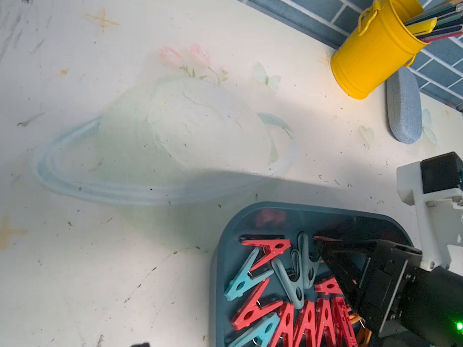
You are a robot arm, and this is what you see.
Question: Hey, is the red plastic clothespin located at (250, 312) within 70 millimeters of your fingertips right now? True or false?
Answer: false

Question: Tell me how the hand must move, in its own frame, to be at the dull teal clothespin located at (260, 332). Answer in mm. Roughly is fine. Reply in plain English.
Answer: It's 6 millimeters left, 122 millimeters down and 97 millimeters forward in the gripper's frame.

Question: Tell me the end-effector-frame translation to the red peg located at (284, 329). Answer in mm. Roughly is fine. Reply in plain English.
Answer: Using the gripper's own axes, the move from the fingertips to the red peg located at (284, 329) is 18 millimeters right, 130 millimeters down and 107 millimeters forward.

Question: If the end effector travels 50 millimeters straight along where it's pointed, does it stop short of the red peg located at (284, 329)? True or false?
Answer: true

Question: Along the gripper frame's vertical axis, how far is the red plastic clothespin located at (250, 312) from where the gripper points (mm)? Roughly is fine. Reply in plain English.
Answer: Go 111 millimeters down.

